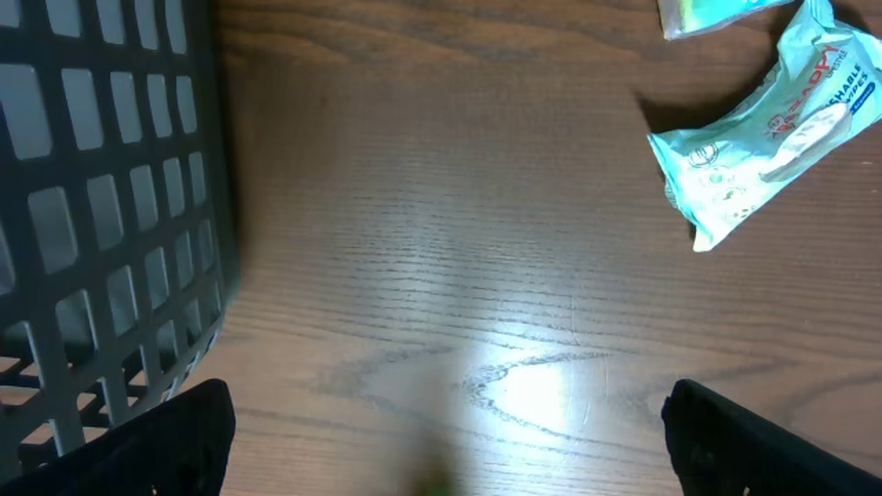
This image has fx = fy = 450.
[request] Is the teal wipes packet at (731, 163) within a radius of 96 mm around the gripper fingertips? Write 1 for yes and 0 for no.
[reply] 0
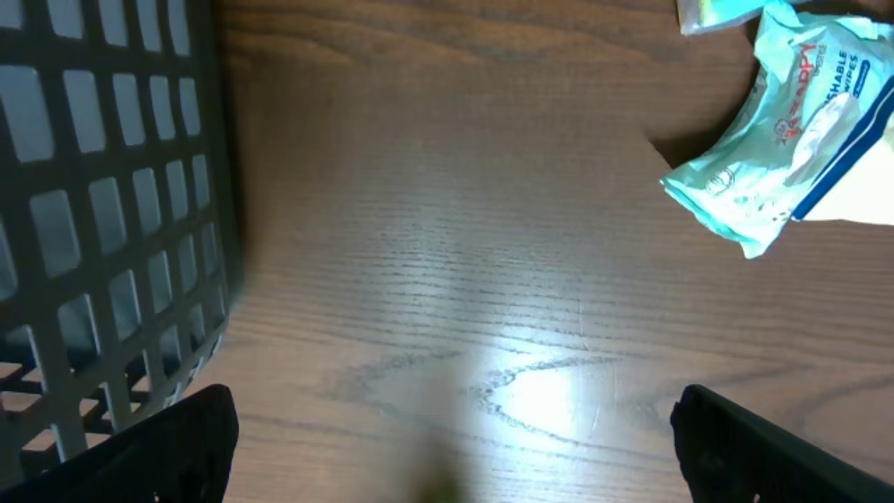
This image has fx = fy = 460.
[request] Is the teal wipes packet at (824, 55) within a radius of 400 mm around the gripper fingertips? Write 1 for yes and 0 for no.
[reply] 1
